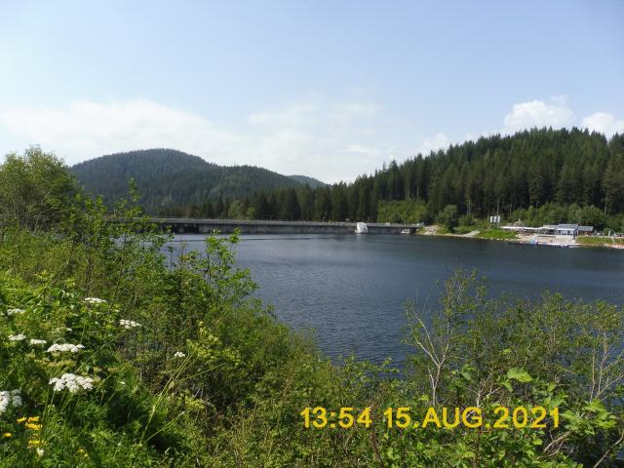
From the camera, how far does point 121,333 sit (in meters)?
5.75

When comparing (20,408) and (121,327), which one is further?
(121,327)

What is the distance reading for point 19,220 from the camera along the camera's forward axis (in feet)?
51.5

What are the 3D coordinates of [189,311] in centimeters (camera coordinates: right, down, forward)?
(-291, 184, 986)

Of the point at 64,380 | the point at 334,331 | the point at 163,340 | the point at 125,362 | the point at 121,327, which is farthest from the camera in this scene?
the point at 334,331

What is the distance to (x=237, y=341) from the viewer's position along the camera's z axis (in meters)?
13.1

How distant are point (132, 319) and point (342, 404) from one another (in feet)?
19.8

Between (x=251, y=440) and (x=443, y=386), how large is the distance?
874 cm

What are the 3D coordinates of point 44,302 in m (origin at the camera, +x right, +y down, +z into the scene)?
(-3.64, 0.93, 5.64)

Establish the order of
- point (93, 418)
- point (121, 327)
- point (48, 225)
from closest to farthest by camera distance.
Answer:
point (93, 418) < point (121, 327) < point (48, 225)

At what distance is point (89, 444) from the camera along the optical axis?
4578 mm

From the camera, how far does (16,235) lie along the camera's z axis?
41.4 ft

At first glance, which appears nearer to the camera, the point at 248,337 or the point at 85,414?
the point at 85,414

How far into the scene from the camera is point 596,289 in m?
46.1

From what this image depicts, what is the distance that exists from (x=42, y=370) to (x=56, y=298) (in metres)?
1.31

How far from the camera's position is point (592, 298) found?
39750 mm

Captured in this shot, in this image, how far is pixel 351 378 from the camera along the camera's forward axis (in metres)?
8.20

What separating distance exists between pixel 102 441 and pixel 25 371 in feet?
4.11

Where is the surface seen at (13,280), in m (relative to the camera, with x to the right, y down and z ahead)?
(-6.12, 0.95, 8.50)

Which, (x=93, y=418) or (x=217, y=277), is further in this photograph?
(x=217, y=277)

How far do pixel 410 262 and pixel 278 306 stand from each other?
38.7 meters

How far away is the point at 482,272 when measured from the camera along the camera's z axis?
57281mm

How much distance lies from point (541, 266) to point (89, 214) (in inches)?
2786
